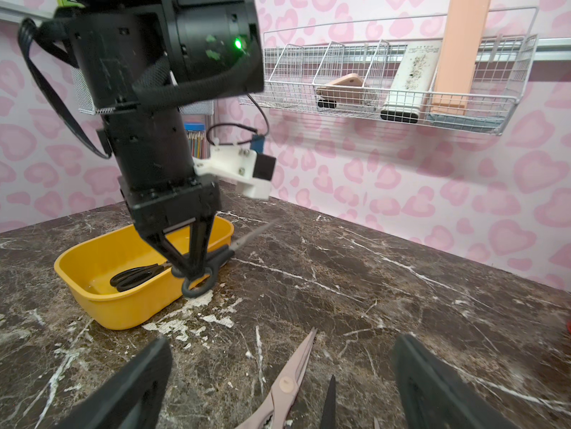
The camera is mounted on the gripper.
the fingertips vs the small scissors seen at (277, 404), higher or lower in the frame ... Higher
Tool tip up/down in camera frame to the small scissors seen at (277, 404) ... Down
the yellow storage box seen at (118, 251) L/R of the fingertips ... Left
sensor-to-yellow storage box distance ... 41.3 cm
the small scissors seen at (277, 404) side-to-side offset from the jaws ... Left: 0.2 cm
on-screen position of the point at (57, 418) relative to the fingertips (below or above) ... Below
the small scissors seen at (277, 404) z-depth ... 24.3 cm
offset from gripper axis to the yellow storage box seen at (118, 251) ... Left: 28.0 cm and down: 14.8 cm
